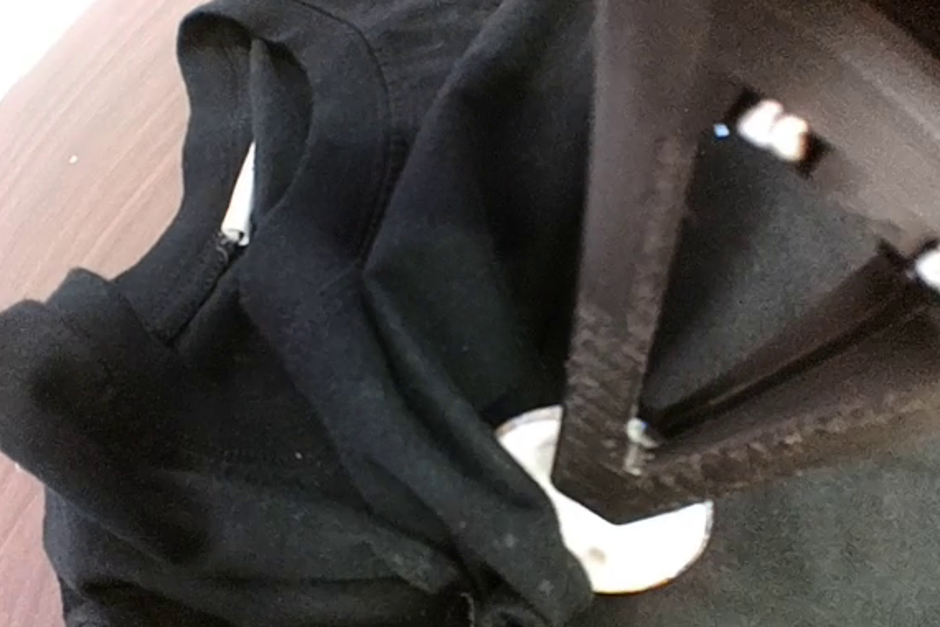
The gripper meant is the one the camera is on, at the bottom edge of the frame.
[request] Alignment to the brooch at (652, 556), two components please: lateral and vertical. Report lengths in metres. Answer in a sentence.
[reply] Correction is 0.028 m to the right and 0.014 m up.
